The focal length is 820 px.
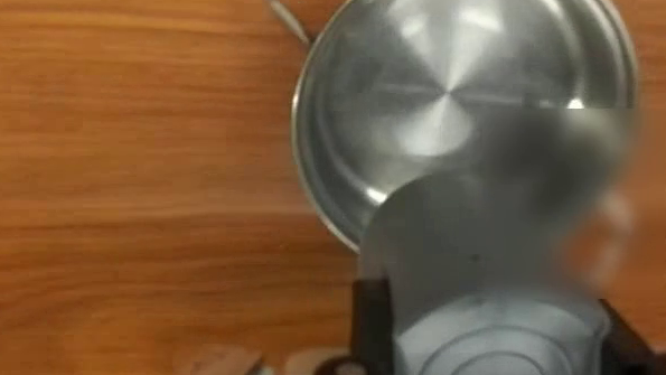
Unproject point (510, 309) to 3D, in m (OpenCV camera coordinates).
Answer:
(0.031, 0.022, 0.143)

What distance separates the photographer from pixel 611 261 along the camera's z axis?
0.31 m

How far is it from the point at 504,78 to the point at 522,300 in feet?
0.44

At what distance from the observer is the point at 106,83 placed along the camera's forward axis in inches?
10.96

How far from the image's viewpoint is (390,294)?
157 mm

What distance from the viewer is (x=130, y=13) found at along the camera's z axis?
0.884 ft

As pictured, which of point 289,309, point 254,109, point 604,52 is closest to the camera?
point 604,52

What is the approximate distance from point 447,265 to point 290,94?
0.14 metres

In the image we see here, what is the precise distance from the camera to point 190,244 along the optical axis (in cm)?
30.4

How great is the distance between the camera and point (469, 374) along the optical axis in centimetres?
14.6

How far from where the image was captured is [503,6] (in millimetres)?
255

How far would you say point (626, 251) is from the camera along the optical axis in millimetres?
312

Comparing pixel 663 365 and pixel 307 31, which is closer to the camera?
pixel 663 365

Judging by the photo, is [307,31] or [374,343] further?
[307,31]

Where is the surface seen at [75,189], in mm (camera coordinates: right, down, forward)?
(-92, 1, 294)

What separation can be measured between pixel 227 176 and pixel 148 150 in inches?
1.13

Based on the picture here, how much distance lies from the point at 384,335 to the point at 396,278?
26mm

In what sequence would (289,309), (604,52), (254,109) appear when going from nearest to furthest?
(604,52), (254,109), (289,309)

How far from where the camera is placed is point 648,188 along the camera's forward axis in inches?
11.85

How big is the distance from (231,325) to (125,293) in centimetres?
4.2

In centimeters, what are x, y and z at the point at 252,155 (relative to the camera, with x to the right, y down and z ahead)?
(-2.8, -1.1, 29.0)

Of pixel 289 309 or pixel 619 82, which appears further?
pixel 289 309

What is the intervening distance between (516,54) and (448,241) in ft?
0.36
